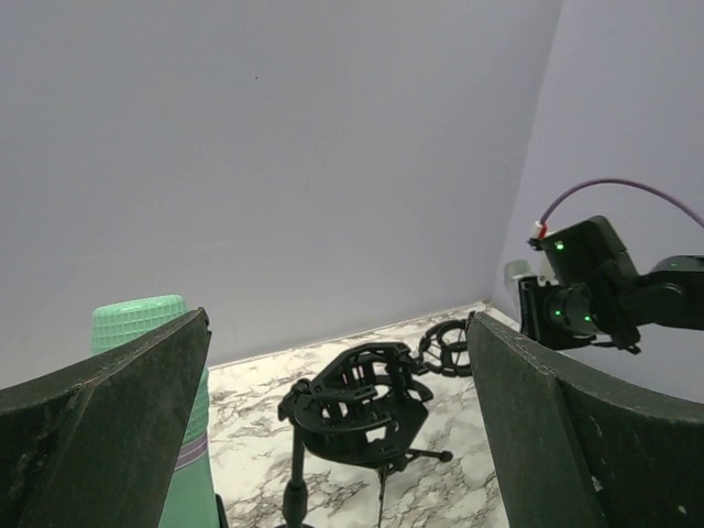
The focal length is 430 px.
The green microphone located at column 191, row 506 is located 114 millimetres from the end effector's fingertips.
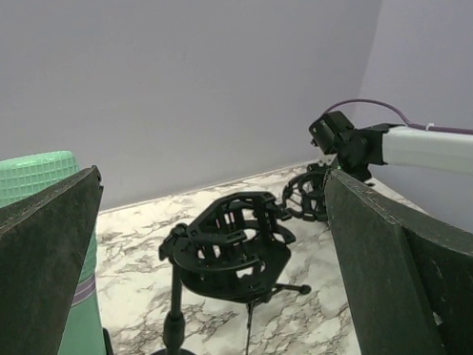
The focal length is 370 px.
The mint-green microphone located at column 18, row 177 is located 89 millimetres from the end effector's fingertips.
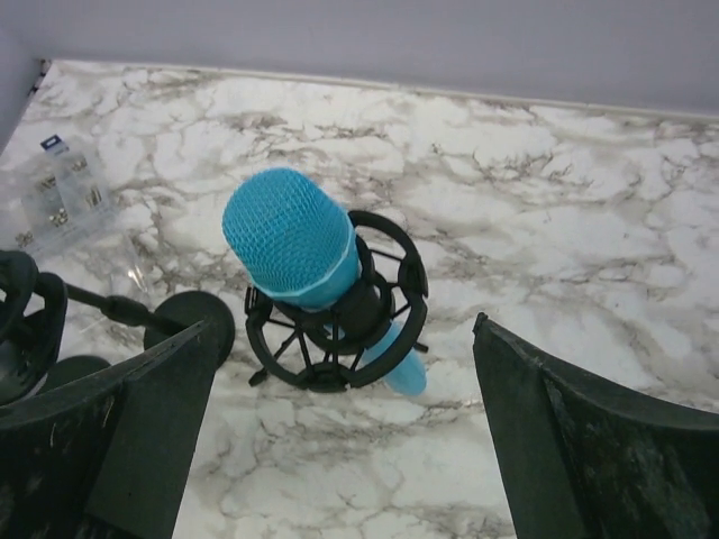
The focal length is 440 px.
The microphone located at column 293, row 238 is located 40 millimetres from the end effector's fingertips.
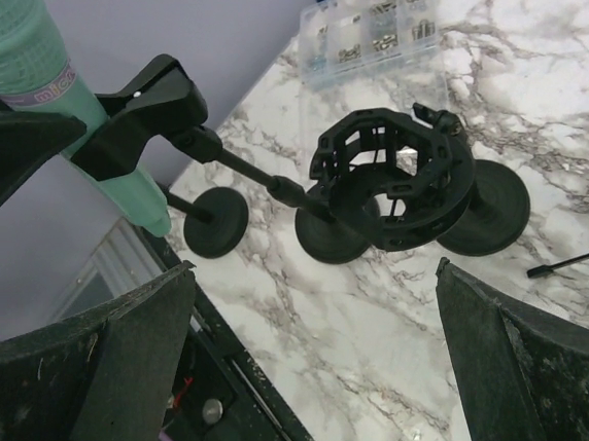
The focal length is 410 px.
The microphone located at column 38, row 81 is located 152 millimetres from the end effector's fingertips.
